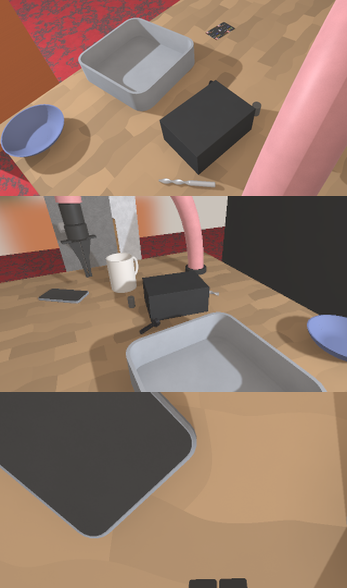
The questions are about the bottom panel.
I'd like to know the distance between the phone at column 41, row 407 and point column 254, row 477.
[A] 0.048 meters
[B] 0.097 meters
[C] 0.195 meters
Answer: B
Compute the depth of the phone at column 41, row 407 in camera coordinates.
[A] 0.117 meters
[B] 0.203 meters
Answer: B
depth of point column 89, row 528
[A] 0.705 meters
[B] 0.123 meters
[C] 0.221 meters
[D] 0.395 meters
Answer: C
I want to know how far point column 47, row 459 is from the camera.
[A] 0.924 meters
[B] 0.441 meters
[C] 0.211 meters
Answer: C
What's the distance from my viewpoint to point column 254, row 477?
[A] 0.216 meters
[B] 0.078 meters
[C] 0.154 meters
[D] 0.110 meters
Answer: A
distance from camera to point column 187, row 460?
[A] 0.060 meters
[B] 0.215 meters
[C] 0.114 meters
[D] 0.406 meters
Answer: B
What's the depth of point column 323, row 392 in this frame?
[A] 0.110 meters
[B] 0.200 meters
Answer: B
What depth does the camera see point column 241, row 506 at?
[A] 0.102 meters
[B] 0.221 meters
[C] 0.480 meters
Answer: B
